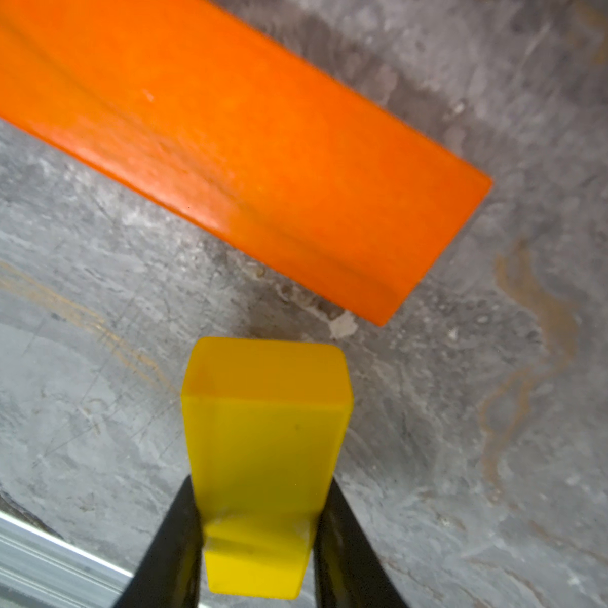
Aligning the claw with the yellow block at <266, 421> in the tool frame takes 0.1 cm right and 4.1 cm up.
